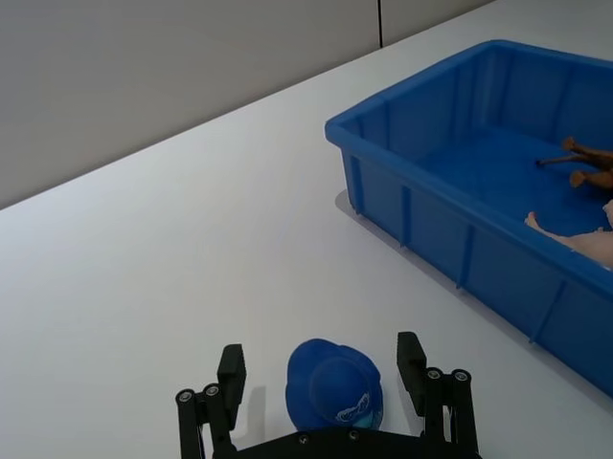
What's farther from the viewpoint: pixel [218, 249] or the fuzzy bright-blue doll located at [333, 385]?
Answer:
pixel [218, 249]
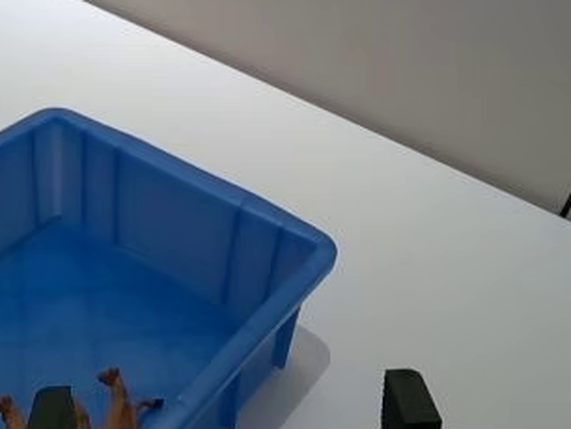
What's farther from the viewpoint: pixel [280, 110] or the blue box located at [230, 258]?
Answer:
pixel [280, 110]
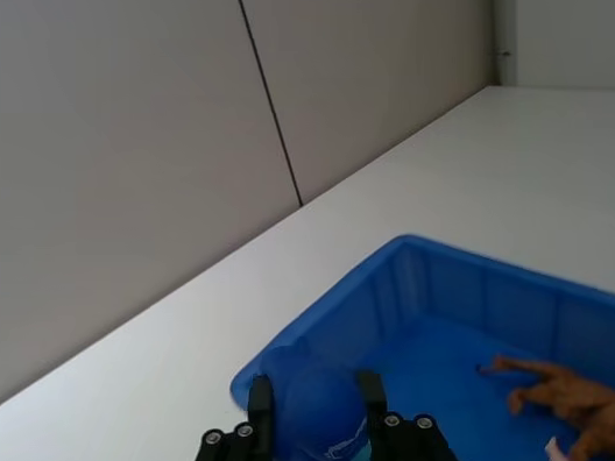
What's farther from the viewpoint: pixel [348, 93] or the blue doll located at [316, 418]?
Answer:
pixel [348, 93]
